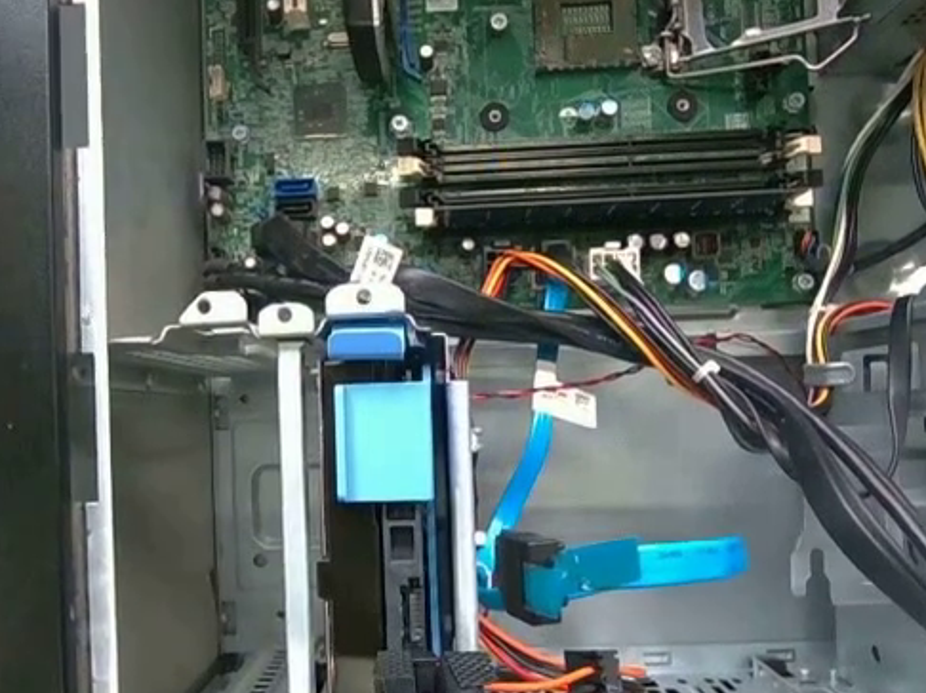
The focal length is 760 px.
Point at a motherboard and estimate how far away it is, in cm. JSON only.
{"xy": [463, 94], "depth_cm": 30.8}
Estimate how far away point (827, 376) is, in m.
0.267
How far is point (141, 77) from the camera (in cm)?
25.1
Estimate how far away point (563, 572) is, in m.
0.198
